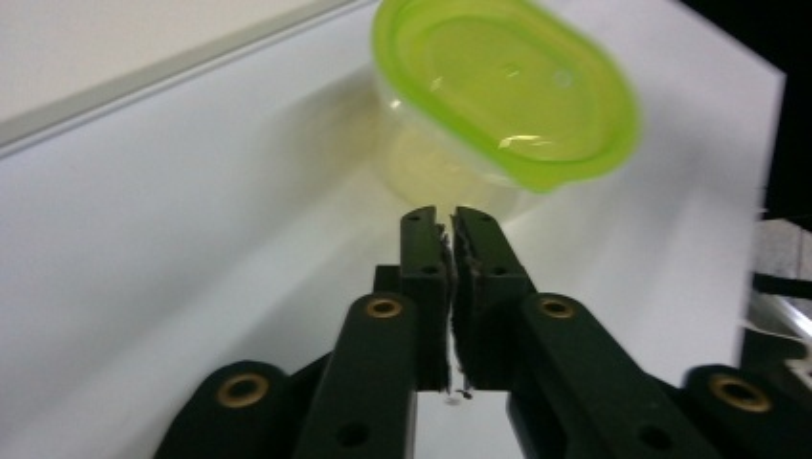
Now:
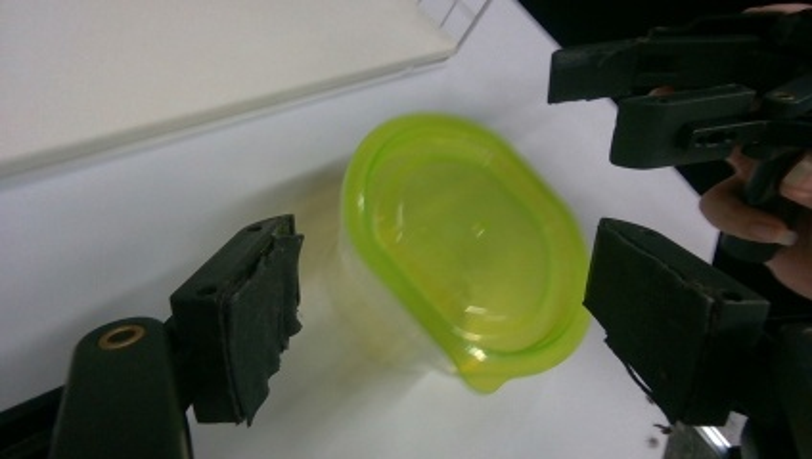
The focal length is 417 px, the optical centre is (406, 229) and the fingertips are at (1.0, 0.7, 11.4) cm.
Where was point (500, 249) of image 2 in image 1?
[536, 85]
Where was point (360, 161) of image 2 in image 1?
[380, 27]
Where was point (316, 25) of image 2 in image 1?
out of view
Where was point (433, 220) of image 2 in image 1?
[466, 68]
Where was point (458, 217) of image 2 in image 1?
[488, 64]
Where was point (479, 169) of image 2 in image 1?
[499, 24]
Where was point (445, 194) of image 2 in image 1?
[471, 50]
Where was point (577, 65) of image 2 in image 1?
out of view
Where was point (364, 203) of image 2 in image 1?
[396, 61]
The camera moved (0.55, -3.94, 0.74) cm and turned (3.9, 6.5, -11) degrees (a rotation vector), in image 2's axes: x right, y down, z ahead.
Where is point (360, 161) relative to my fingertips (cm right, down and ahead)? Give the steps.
In image 1: (380, 27)
Lens distortion: small
With the camera's turn undone = (380, 27) rotated by (-3.9, -6.5, 11) degrees = (370, 54)
Parallax in y = 54 - 161 = -107 px
Pixels from centre = 54 - 229 = -175 px
Depth = (focal length × move down - pixels from centre × move ahead) / parallax = (417 × (-3.94) - (-175) × 0.74) / (-107) = (-1642.98 - (-129.5)) / (-107) = -1513.48 / (-107) = 14.1 cm
Right of the camera = (x - centre x) × depth / focal length = (360 - 406) × 14.1 / 417 = -1.6 cm
Down from the camera = (y - centre y) × depth / focal length = (161 - 229) × 14.1 / 417 = -2.3 cm
Offset = (right, down, depth) - fingertips = (-1.6, -2.3, 14.1) - (1.0, 0.7, 11.4) = (-2.6, -3.0, 2.7) cm
Between the fingers? no
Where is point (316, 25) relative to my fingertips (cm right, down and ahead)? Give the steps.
In image 1: out of view, so can't triangulate
Depth by eye ≈ 24.1 cm
Right of the camera = (x - centre x) × depth / focal length = (316 - 406) × 24.1 / 417 = -5.2 cm
Down from the camera = (y - centre y) × depth / focal length = (25 - 229) × 24.1 / 417 = -11.8 cm
Offset = (right, down, depth) - fingertips = (-5.2, -11.8, 24.1) - (1.0, 0.7, 11.4) = (-6.2, -12.5, 12.7) cm
Between the fingers? no
